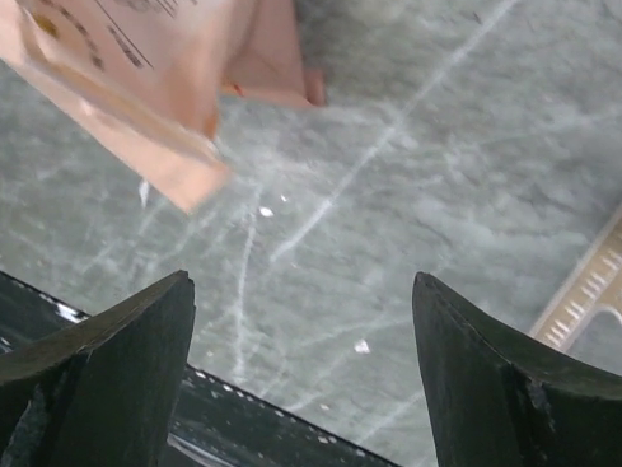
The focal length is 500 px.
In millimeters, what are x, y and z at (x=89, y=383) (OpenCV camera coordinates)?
(-37, 25, 84)

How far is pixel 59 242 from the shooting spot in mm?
372

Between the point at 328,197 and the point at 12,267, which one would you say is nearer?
the point at 328,197

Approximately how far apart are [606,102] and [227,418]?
317mm

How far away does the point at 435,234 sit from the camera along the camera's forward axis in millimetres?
289

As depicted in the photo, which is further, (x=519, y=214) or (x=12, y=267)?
(x=12, y=267)

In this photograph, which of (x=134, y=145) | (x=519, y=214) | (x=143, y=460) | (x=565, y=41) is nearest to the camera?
(x=143, y=460)

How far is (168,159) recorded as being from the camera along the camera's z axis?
0.174 m

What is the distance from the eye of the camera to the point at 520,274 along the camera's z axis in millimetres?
281

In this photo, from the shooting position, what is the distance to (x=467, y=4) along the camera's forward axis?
25.0 centimetres

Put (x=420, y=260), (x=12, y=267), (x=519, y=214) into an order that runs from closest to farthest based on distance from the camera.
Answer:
(x=519, y=214) < (x=420, y=260) < (x=12, y=267)

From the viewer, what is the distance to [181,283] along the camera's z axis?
13.7cm

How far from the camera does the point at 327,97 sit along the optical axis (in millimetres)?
284

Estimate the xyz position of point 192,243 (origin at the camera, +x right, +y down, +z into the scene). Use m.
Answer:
(-0.079, 0.007, 0.339)

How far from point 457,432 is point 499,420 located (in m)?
0.027

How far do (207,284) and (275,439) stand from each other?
0.124m

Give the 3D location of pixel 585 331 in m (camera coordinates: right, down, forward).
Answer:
(0.155, 0.055, 0.279)

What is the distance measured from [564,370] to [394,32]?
0.741 feet

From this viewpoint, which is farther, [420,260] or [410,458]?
[410,458]

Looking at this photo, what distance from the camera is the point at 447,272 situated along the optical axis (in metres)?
0.293

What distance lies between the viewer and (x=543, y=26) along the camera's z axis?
0.797 ft

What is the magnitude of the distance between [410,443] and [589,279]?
15.8 centimetres

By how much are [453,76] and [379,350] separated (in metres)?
0.171
